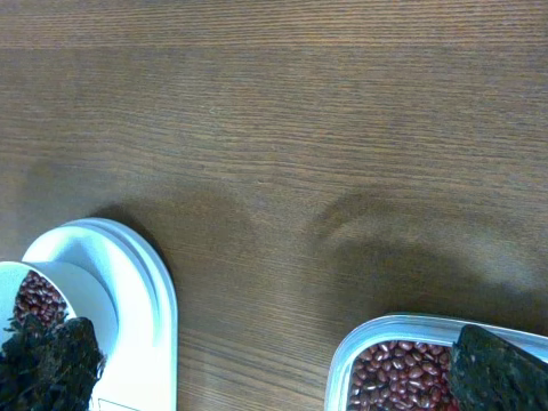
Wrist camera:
Q: Need the closer of the point at (94, 53) and the point at (460, 188) to the camera. Reply in plain English.
A: The nearer one is the point at (460, 188).
Q: Need to know the nearer one: the point at (314, 236) or the point at (7, 371). Reply in plain English.
A: the point at (7, 371)
Q: how far the point at (460, 188) from the point at (458, 83)
Reply in plain English.
A: I get 0.070 metres.
Q: What depth would a depth sensor at the camera report for the point at (458, 83)? Reply in plain English.
A: About 0.242 metres.
Q: How much distance separates the camera from the point at (268, 140)? Reply in plain English.
A: The point at (268, 140) sits about 0.286 metres away.
Q: camera to the point at (389, 380) distance pls
Reply in plain English.
A: That's 0.218 metres.
